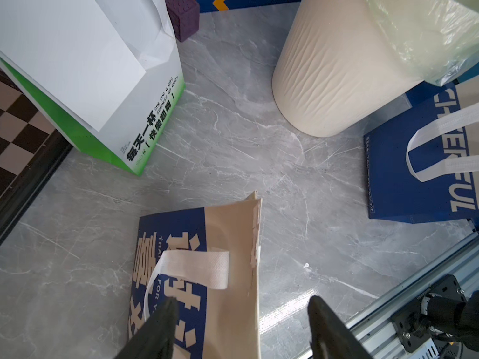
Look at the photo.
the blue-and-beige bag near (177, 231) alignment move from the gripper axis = 7.3 cm to the left and 5.7 cm down.
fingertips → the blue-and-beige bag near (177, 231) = 15.6 cm.
